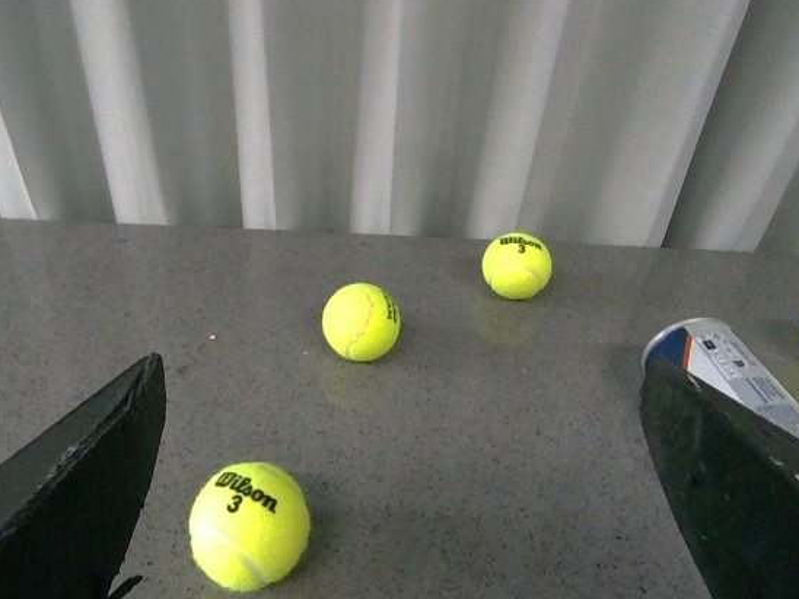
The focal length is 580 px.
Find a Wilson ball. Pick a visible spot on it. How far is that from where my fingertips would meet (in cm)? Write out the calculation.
Where the fingertips would meet: at (396, 380), depth: about 10.2 cm
Wilson ball: at (250, 525), depth: about 30.7 cm
Forward = object depth - fingertip depth = 30.7 - 10.2 = 20.5 cm
Right of the fingertips: about -5.9 cm
Down from the fingertips: about 12.0 cm
Distance = sqrt(forward^2 + right^2 + down^2) = sqrt(20.5^2 + (-5.9)^2 + 12.0^2) = 24.5 cm
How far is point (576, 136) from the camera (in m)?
0.66
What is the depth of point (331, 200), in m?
0.71
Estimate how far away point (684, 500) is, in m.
0.09
